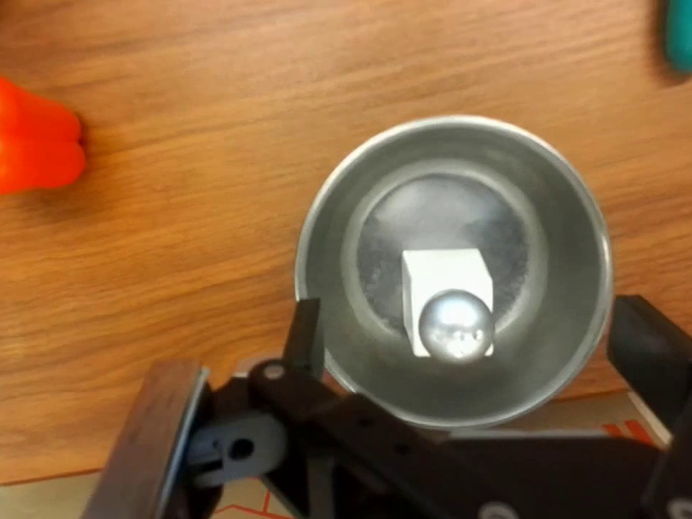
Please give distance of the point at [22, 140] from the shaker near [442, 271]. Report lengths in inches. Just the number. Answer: 7.0
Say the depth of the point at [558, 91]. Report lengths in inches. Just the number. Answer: 9.1
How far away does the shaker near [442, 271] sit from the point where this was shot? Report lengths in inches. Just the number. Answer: 9.1
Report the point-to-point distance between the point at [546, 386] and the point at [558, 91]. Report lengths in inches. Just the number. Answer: 5.1
